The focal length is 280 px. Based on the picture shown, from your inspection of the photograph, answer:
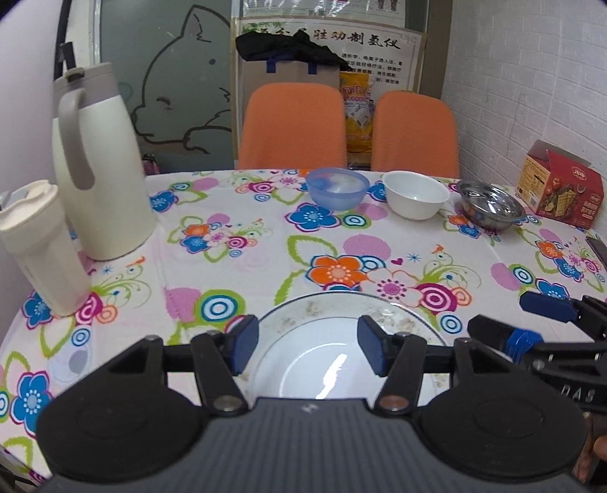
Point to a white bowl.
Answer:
[416,194]

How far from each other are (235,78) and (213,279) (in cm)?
121.3

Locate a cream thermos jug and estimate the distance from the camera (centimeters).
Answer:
(96,167), 24.2 centimeters

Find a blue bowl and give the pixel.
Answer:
[337,188]

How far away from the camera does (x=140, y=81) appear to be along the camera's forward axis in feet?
3.645

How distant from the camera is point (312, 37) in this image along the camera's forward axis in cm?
106.2

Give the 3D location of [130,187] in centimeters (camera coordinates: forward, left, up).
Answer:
(30.1, 23.6, 8.4)

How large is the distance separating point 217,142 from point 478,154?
130.8cm

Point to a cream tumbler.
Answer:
(41, 248)

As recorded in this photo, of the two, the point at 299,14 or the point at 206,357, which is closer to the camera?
the point at 206,357

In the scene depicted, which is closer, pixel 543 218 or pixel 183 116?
pixel 543 218

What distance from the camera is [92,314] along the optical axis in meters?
0.241

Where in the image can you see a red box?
(561, 189)

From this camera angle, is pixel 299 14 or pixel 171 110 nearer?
pixel 299 14

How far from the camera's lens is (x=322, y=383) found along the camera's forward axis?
209 millimetres

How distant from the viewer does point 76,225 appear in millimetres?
273

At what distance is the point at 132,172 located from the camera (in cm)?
30.2

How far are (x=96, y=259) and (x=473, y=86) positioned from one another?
55.64 inches

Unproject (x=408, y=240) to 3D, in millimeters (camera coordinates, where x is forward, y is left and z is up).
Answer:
(386, -134, 17)

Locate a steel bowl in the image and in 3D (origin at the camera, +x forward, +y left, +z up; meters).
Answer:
[489, 204], at (0.455, -0.333, 0.091)

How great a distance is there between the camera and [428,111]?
3.001 feet

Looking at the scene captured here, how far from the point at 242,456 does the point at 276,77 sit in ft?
4.106

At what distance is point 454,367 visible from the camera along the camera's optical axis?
0.078m
